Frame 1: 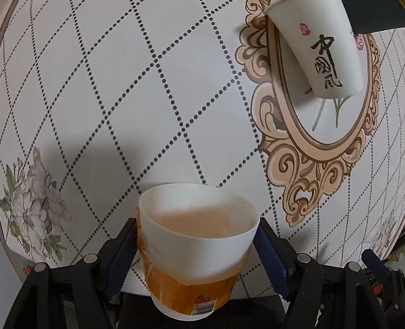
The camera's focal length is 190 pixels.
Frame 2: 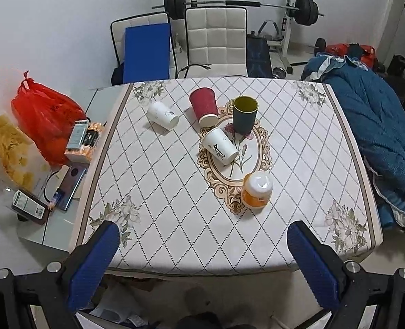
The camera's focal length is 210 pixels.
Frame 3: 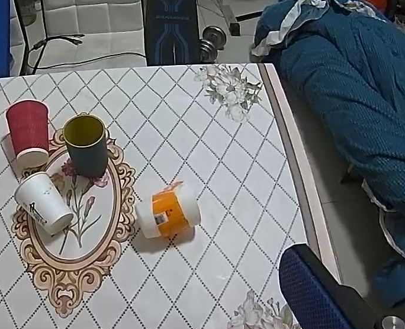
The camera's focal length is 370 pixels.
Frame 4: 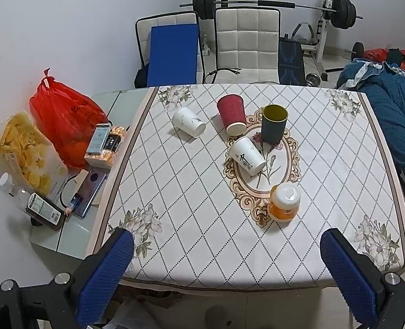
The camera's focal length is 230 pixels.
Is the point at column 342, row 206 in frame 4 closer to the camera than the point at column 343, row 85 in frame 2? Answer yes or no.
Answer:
Yes.
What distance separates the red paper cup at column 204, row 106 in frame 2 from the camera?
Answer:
639 mm.
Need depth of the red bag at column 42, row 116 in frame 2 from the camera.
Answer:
536 mm.
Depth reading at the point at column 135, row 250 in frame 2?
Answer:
486 mm.
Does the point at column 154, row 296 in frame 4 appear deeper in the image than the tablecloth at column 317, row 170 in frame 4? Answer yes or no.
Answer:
Yes.
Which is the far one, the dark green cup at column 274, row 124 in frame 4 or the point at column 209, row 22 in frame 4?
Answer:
The point at column 209, row 22 in frame 4.
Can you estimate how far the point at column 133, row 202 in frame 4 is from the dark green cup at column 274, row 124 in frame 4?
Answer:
447 mm.
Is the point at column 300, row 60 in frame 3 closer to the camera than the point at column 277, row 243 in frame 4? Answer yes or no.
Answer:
No.
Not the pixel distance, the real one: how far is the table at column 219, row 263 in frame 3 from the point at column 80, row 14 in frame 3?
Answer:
1161 mm.
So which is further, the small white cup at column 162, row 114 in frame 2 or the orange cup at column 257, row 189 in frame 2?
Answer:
The small white cup.
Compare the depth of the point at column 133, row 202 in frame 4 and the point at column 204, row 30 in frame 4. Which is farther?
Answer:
The point at column 204, row 30 in frame 4.
